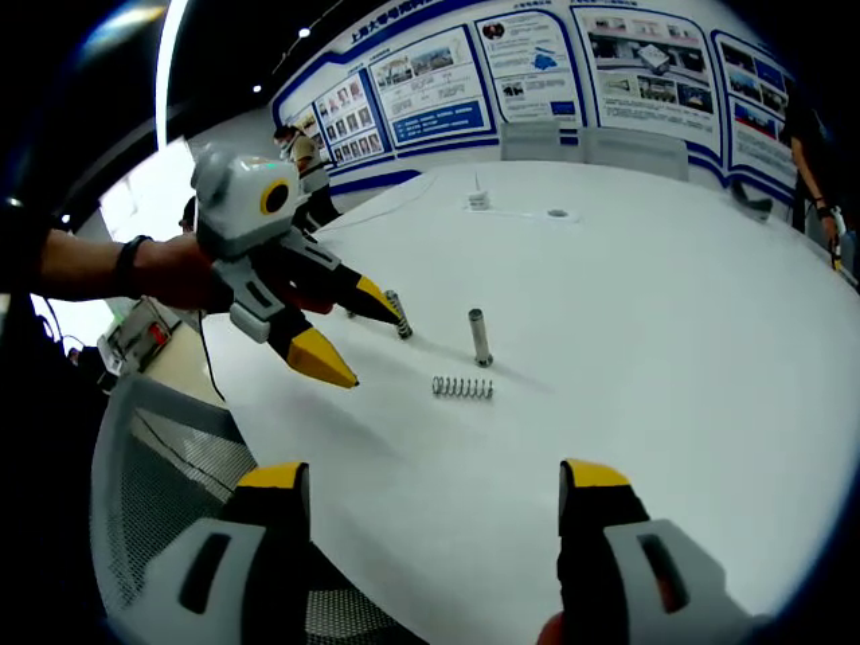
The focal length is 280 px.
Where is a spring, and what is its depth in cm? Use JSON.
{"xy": [466, 389], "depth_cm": 24.3}
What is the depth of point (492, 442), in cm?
20.0
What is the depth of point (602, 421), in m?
0.18
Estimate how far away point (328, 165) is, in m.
3.27
